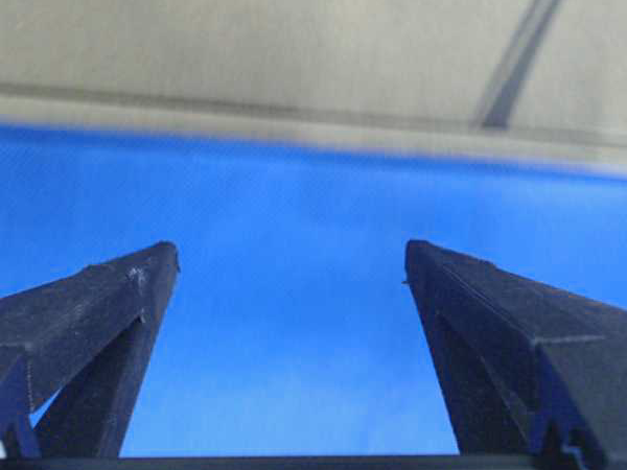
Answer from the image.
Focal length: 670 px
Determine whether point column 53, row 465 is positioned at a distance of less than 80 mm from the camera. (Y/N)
N
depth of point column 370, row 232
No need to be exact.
210 mm
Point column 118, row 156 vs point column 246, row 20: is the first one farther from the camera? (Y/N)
Y
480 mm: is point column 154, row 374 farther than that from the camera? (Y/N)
N
